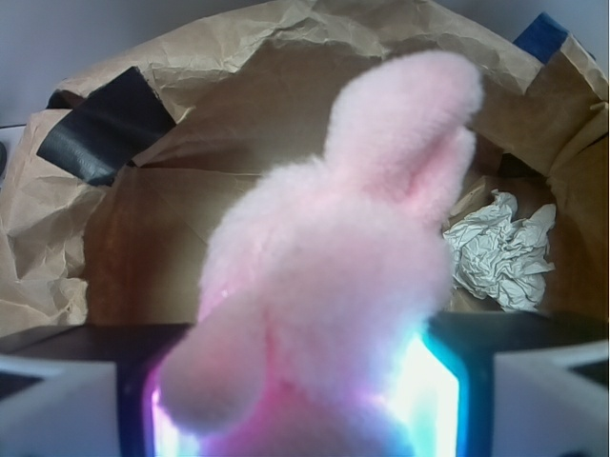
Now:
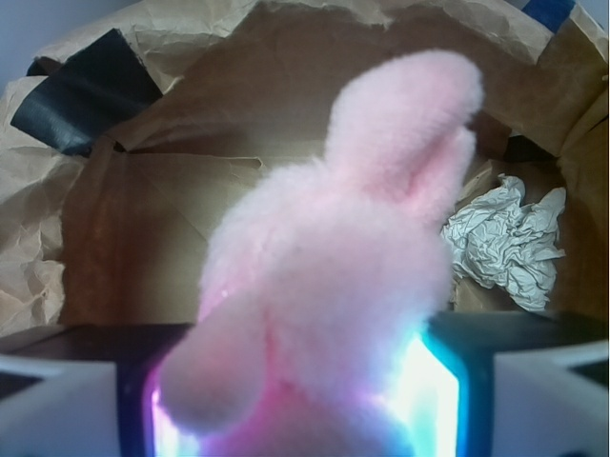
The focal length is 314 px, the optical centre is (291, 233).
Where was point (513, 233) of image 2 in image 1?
[504, 248]
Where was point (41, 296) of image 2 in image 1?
[66, 310]
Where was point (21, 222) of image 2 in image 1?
[47, 243]
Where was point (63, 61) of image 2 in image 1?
[85, 96]
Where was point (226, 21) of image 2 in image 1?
[235, 58]
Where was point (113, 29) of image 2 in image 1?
[132, 67]
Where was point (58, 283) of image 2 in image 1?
[82, 298]
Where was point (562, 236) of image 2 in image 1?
[552, 250]
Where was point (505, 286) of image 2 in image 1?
[496, 297]
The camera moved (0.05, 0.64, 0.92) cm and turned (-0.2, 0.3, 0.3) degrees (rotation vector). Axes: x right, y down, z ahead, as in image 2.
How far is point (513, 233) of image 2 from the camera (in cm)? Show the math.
Same point in image 1: (504, 248)
Lens distortion: too large to triangulate
Estimated depth ≈ 15.0 cm
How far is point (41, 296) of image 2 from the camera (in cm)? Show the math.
Same point in image 1: (66, 310)
Lens distortion: too large to triangulate
Estimated depth ≈ 8.6 cm
